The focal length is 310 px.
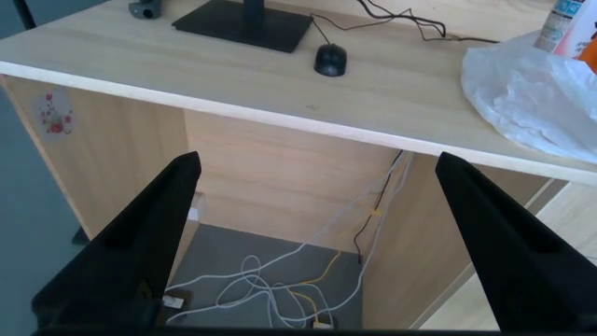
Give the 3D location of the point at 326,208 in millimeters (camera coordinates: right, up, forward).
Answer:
(84, -124, 1144)

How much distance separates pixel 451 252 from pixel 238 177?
71.7cm

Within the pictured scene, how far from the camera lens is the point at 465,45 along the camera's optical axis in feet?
2.213

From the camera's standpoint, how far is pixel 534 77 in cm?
38.4

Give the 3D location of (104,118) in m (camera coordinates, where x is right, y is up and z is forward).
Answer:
(-0.398, 0.114, 0.602)

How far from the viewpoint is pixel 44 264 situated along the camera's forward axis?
43.96 inches

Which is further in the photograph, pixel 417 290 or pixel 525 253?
pixel 417 290

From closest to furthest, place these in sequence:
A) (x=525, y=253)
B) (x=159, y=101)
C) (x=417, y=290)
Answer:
(x=525, y=253) → (x=159, y=101) → (x=417, y=290)

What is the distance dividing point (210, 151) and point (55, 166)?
51.0 cm

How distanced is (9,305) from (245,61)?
1.205 metres

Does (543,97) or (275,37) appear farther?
(275,37)

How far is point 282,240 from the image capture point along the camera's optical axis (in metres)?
1.299

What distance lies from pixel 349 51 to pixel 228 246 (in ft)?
3.143

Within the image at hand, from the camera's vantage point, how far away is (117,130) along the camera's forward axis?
64.4 cm

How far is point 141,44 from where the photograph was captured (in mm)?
463

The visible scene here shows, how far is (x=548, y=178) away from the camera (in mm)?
425

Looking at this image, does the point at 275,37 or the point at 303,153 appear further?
the point at 303,153

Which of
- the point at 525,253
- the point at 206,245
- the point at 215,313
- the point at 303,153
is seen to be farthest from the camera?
the point at 206,245

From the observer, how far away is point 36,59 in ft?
1.272

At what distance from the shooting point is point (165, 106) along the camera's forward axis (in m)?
0.811

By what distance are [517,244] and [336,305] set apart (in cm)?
116.0

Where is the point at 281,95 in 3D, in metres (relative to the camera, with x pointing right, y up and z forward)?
(-0.031, 0.105, 0.407)

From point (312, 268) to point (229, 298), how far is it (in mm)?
334
